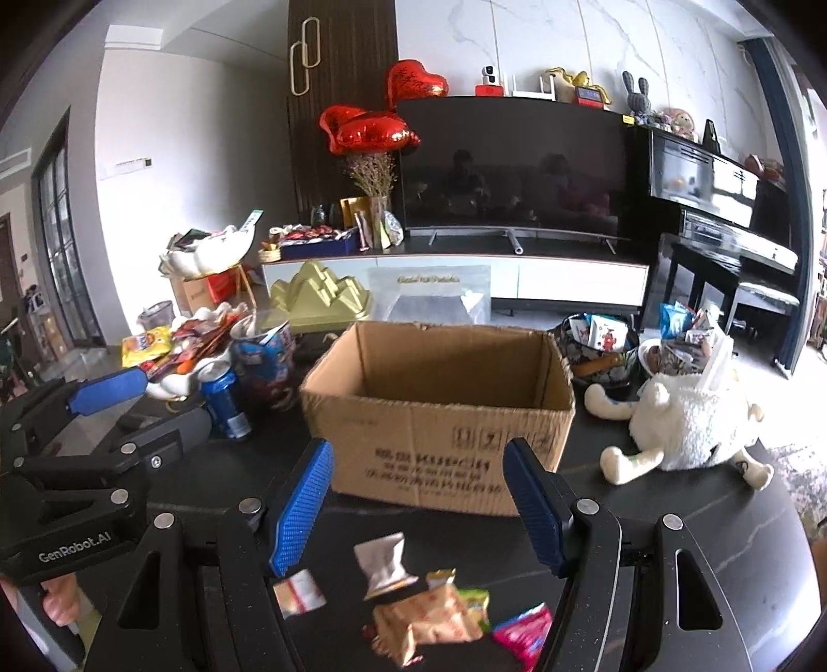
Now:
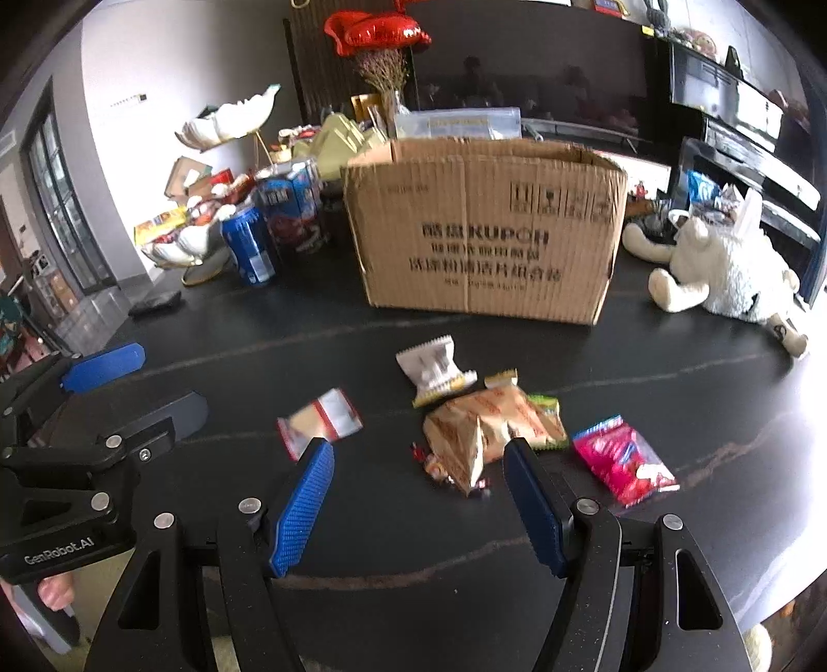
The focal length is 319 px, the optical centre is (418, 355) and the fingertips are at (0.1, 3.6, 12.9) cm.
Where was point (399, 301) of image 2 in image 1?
[358, 492]
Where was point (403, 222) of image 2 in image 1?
[357, 443]
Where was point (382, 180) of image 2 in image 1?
[337, 411]
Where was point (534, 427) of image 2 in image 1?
[455, 631]
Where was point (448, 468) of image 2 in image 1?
[389, 648]
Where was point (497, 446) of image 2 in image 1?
[425, 641]
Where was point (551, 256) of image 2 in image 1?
[492, 477]
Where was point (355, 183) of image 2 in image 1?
[312, 406]
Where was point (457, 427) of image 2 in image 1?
[396, 622]
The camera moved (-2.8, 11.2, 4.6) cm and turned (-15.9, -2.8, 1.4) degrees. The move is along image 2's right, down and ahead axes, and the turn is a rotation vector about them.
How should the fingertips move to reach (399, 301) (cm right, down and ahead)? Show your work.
In image 1: (358, 492)
Lens distortion: too large to triangulate
Depth by eye ≈ 31.3 cm
Right of the camera = (x − centre x) × depth ÷ focal length = (399 − 418) × 31.3 ÷ 319 = -1.9 cm
Down from the camera = (y − centre y) × depth ÷ focal length = (301 − 355) × 31.3 ÷ 319 = -5.3 cm
From the fingertips = (right, down, depth) − fingertips = (-1.9, -5.3, 31.3) − (0.1, 3.6, 12.9) = (-2.0, -8.9, 18.4) cm
Between the fingers? no
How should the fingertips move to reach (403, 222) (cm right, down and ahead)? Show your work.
In image 1: (357, 443)
Lens distortion: too large to triangulate
Depth by eye ≈ 24.7 cm
Right of the camera ≈ -1.3 cm
Down from the camera ≈ -11.0 cm
From the fingertips = (right, down, depth) − fingertips = (-1.3, -11.0, 24.7) − (0.1, 3.6, 12.9) = (-1.4, -14.6, 11.8) cm
Between the fingers? no
